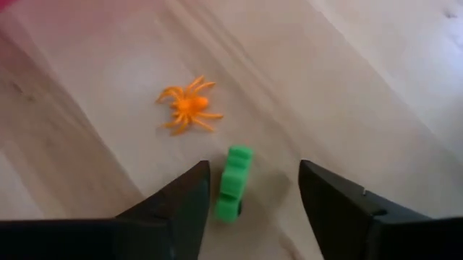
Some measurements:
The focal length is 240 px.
Query: How do I get my jaws over to the tiny orange spider-like trinket? Need all three directions.
[A] 3 cm right / 3 cm up / 2 cm forward
[B] 3 cm left / 3 cm up / 2 cm forward
[C] 3 cm left / 3 cm down / 2 cm forward
[D] 3 cm right / 3 cm down / 2 cm forward
Result: [B] 3 cm left / 3 cm up / 2 cm forward
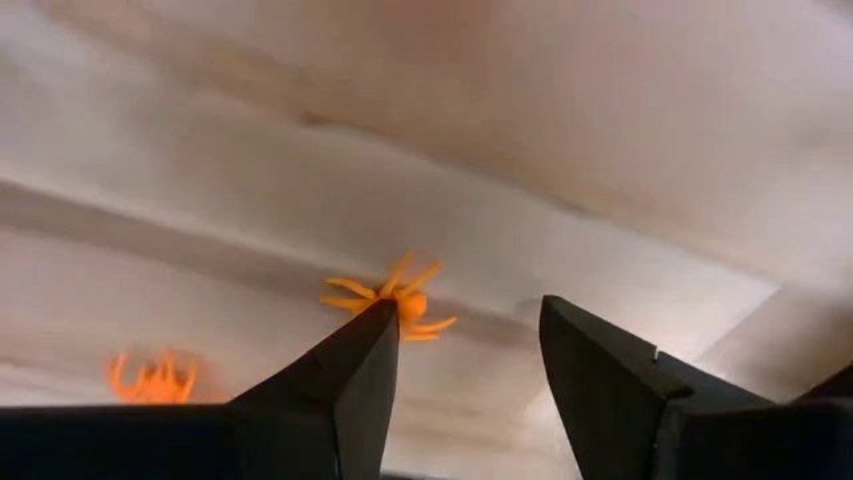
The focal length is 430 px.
Query: How do I get my jaws over to the small orange spiky trinket located at (164,384)? Need all three directions.
[A] 9 cm left / 3 cm down / 1 cm forward
[B] 9 cm right / 3 cm down / 1 cm forward
[C] 9 cm left / 3 cm up / 1 cm forward
[D] 9 cm right / 3 cm up / 1 cm forward
Result: [A] 9 cm left / 3 cm down / 1 cm forward
